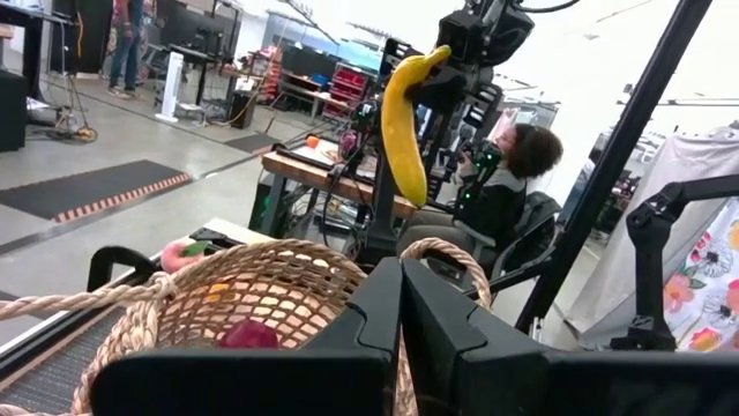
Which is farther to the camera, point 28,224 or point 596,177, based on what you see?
point 28,224

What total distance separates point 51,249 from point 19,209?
1.680ft

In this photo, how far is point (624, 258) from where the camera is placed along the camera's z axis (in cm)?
302.0

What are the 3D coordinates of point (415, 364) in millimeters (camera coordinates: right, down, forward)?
(10, 36, 86)

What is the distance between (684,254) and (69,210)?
13.622ft

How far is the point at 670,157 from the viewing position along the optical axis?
9.787ft

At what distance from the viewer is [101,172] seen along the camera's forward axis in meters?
3.06

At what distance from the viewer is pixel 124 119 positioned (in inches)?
178.13

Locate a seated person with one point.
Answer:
[507,173]

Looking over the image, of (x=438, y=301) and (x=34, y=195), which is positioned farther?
(x=34, y=195)

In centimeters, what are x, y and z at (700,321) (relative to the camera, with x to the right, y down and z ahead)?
(201.3, 67.8, 226.5)

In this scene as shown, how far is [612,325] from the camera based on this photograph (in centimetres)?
293.9

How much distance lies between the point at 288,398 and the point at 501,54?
591 millimetres

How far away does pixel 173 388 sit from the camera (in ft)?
0.12

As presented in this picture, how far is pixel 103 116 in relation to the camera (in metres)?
4.40

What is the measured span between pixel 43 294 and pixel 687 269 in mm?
3715

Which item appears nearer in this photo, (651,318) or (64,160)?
(651,318)

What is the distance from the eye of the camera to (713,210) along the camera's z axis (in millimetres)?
2475
